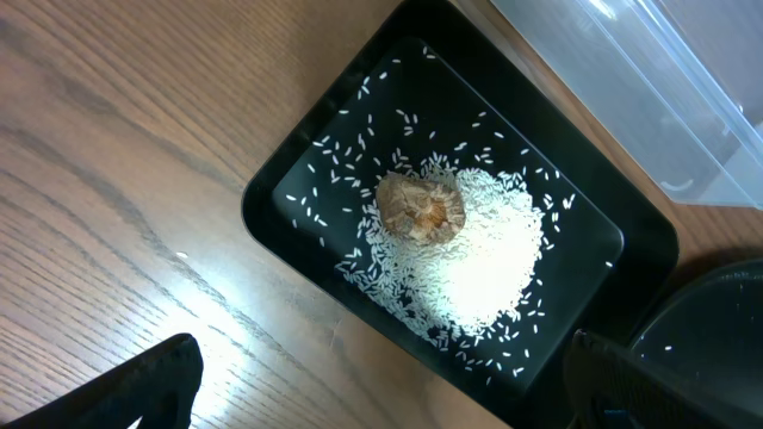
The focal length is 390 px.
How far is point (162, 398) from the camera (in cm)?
8.0
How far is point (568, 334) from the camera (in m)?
0.311
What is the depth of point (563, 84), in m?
0.305
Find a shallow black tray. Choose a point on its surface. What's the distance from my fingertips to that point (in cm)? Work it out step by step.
Where the fingertips would meet: pixel (380, 352), depth ~ 9.5 cm
Shallow black tray: pixel (459, 84), depth ~ 28.1 cm
Ahead = object depth - fingertip depth = 28.1 - 9.5 = 18.6 cm
Right of the fingertips ~ 5.6 cm
Down from the fingertips ~ -12.9 cm
Straight-line distance = sqrt(ahead**2 + right**2 + down**2) = sqrt(18.6**2 + 5.6**2 + (-12.9)**2) = 23.3 cm
